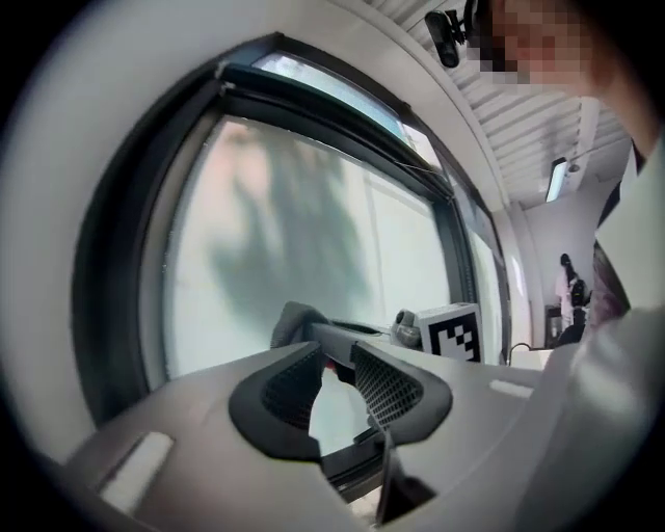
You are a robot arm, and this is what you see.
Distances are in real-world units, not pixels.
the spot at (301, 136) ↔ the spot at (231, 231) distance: 312 mm
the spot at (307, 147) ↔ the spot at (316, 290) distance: 353 mm
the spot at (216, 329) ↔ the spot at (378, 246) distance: 380 mm
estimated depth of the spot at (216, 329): 191 mm
